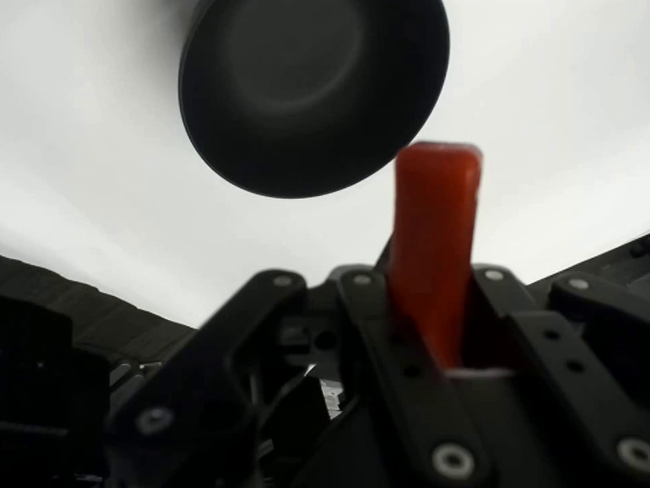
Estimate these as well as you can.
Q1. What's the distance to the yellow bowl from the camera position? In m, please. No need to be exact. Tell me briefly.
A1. I don't see any yellow bowl in this image.

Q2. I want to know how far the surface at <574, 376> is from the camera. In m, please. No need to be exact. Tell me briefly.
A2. Measured from the camera, the surface at <574, 376> is 0.08 m away.

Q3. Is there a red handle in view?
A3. yes

